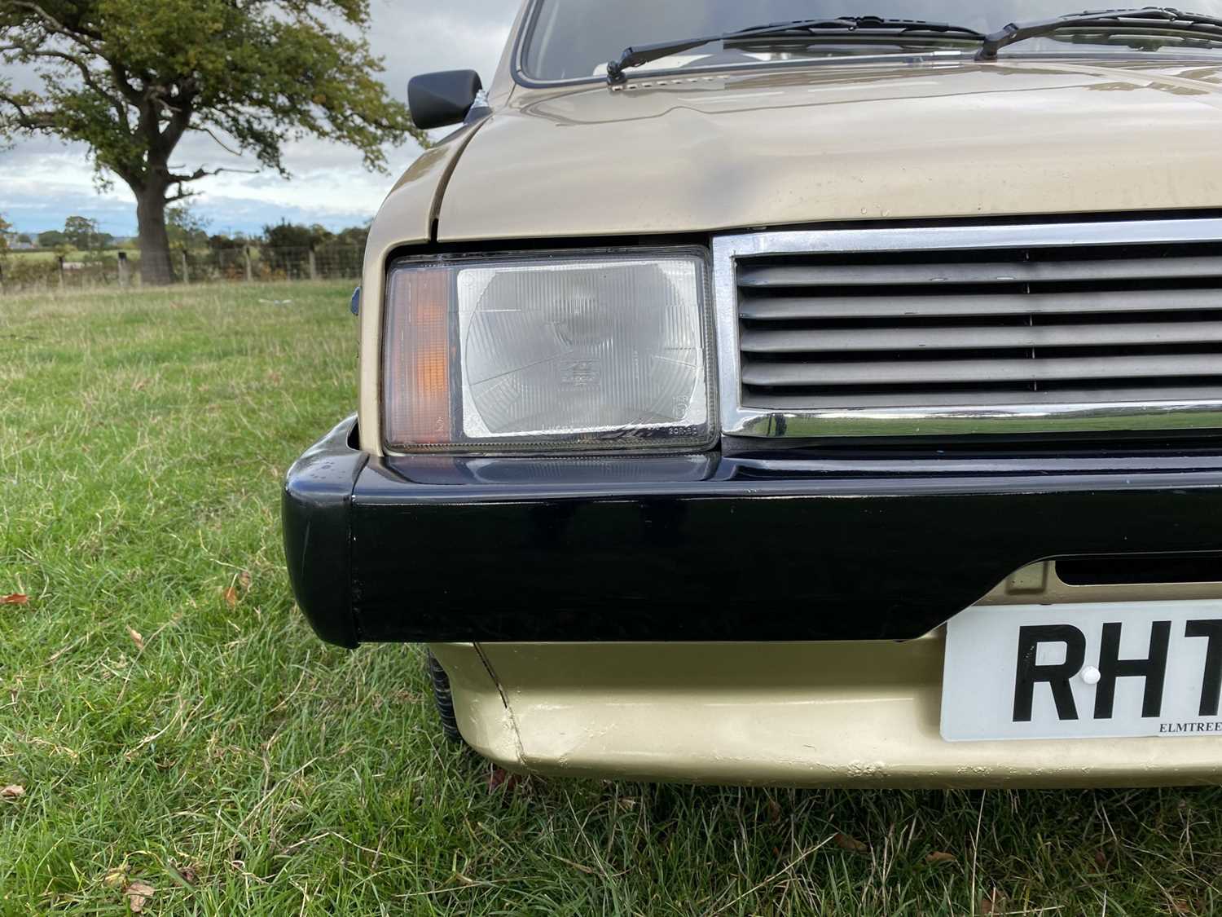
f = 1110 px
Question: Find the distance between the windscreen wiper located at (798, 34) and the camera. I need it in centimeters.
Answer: Roughly 148.2 centimeters.

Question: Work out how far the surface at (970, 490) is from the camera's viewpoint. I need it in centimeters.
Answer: 96.9 centimeters or so.

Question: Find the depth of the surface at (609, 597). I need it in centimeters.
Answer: Close to 99.6 centimeters.

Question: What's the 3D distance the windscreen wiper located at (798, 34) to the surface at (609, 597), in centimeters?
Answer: Around 88.1 centimeters.

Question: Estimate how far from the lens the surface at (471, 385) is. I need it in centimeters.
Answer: I'd estimate 108.3 centimeters.

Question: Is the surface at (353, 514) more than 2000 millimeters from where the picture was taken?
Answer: nope

